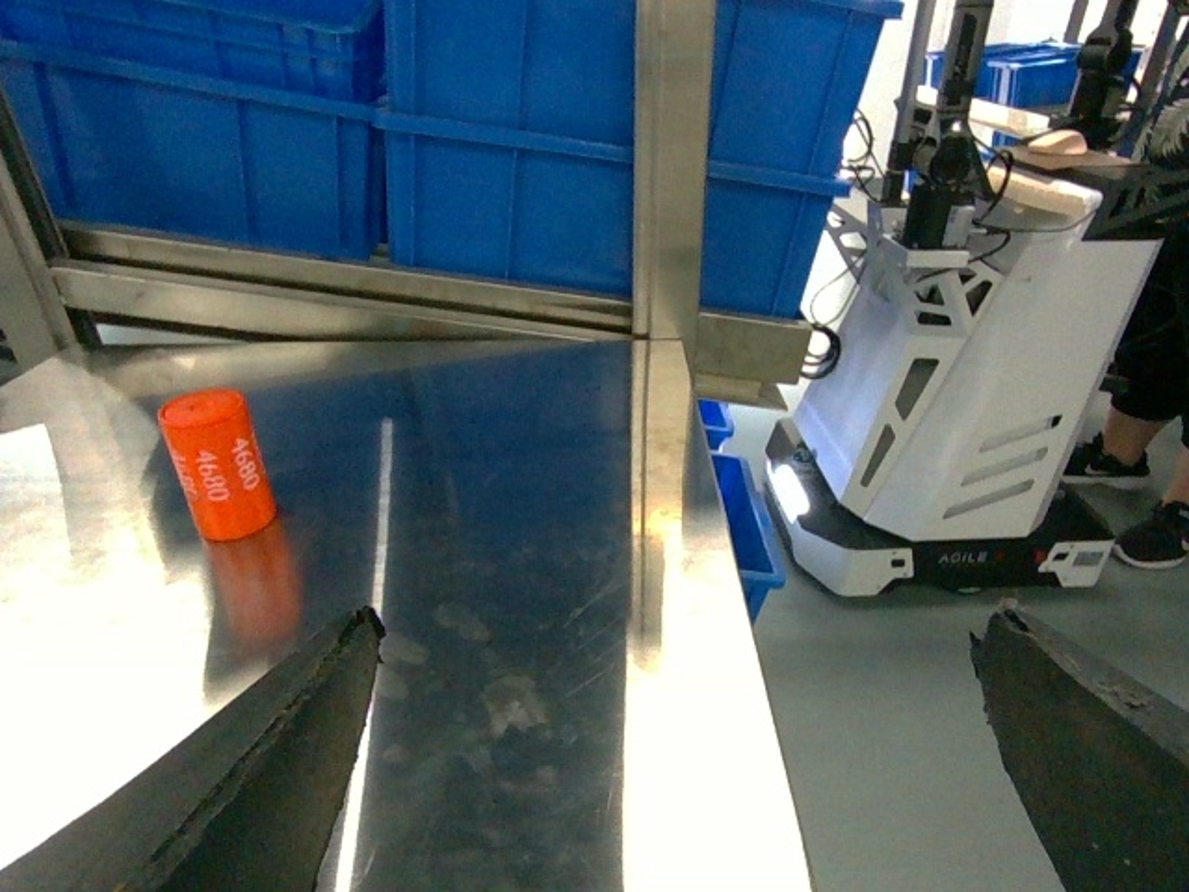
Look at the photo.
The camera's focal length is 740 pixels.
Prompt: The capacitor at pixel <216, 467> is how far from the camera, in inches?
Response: 17 inches

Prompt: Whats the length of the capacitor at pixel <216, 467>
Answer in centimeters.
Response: 9 centimeters

